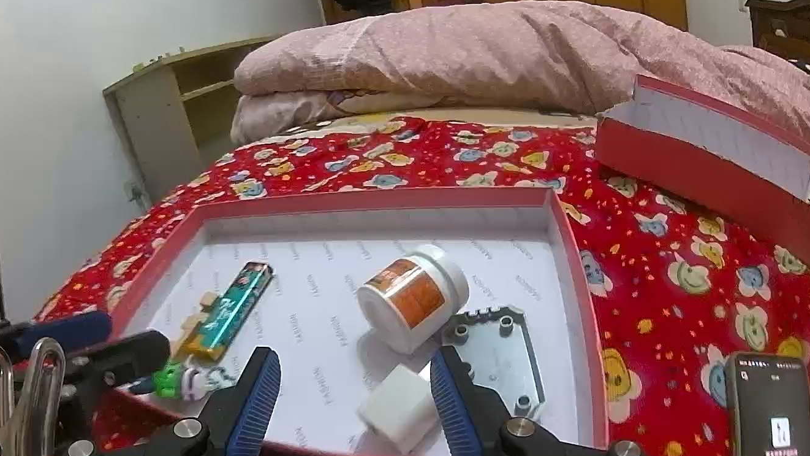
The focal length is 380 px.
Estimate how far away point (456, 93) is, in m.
0.629
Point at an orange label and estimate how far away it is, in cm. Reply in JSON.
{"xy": [408, 297], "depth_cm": 16.9}
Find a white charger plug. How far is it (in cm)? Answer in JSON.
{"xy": [399, 411], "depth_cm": 14.2}
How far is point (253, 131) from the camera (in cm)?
81.0
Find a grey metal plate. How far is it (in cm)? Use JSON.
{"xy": [503, 359], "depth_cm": 16.9}
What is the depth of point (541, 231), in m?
0.236
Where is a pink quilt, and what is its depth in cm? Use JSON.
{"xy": [478, 49], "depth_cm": 60.1}
